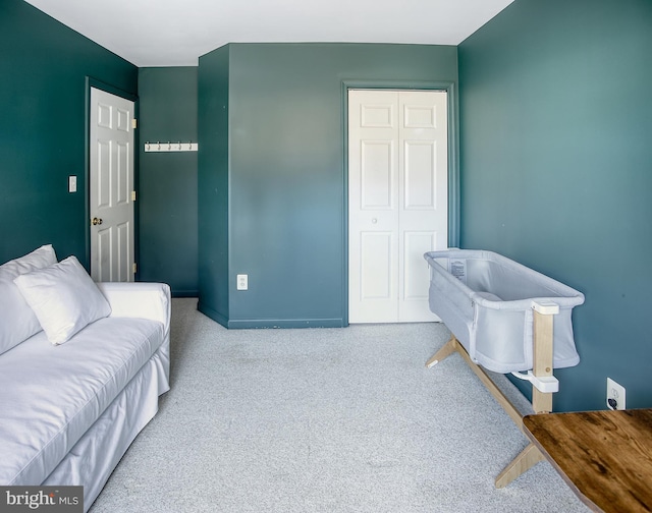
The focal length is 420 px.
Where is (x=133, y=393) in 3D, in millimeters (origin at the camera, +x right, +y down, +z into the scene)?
(-886, 632, 1955)

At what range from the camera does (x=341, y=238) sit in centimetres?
361

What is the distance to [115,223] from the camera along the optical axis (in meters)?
3.93

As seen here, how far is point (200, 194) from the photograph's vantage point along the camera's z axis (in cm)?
394

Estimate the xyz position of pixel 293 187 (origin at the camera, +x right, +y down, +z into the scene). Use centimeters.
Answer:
(-27, -58, 357)

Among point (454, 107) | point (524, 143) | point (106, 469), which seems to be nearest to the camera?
point (106, 469)

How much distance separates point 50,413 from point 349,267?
8.45 ft

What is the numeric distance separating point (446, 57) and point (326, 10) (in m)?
1.23

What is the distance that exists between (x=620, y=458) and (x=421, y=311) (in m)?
2.76

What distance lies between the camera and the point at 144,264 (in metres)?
4.45

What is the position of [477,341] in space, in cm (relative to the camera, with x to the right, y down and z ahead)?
(65, 37, 183)

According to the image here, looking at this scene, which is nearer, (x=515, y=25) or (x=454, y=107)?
(x=515, y=25)

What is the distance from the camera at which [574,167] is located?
2098mm

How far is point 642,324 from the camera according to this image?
1.70m

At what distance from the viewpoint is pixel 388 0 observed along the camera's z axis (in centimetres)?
268

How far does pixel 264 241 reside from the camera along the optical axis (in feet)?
11.8

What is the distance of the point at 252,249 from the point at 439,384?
1857 millimetres

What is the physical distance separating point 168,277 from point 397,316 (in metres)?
2.44

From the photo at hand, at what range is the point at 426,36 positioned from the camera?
3330mm

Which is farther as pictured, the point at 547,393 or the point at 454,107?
the point at 454,107

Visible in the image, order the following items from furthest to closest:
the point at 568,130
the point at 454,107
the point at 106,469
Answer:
the point at 454,107, the point at 568,130, the point at 106,469

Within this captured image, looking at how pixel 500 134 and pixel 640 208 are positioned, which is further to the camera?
pixel 500 134

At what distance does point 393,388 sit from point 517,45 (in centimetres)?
224
